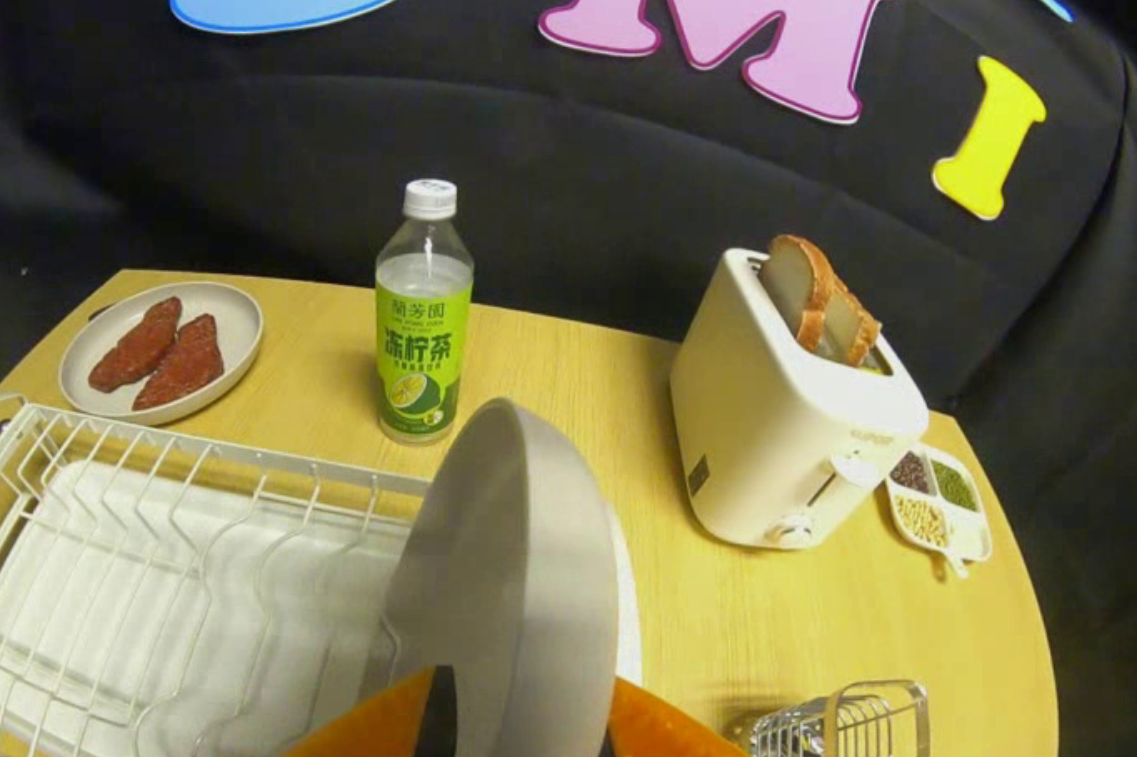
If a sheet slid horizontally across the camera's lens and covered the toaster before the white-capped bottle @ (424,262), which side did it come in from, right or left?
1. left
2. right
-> 2.
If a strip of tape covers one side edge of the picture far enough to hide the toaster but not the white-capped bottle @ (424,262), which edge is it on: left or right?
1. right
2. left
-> 1.
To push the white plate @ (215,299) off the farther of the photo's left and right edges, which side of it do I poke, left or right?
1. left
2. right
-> 1.
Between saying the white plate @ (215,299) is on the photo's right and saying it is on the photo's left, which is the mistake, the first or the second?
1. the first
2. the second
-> 1.
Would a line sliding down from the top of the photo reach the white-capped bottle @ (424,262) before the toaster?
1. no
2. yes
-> 2.
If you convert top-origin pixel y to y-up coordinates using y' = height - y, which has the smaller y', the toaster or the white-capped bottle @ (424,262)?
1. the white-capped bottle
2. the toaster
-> 2.
